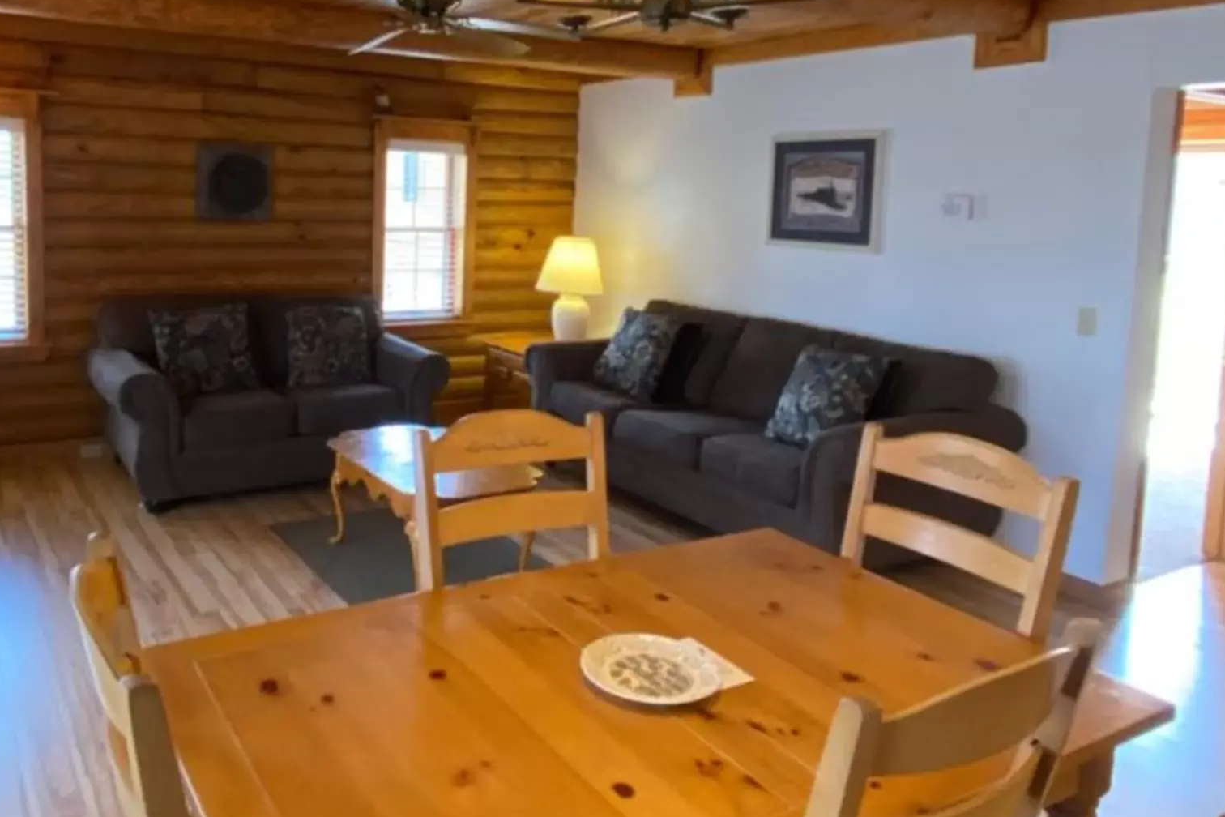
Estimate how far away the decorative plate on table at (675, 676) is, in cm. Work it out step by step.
Opposite edges: (578, 660), (751, 681)
True size ≈ 27.9 cm
Size in the image = √((751 − 578)² + (681 − 660)²) = 174 px
Focal length ≈ 1000 px
Depth = focal length × true size ÷ size in the image = 1000 × 27.9 ÷ 174 = 160.3 cm
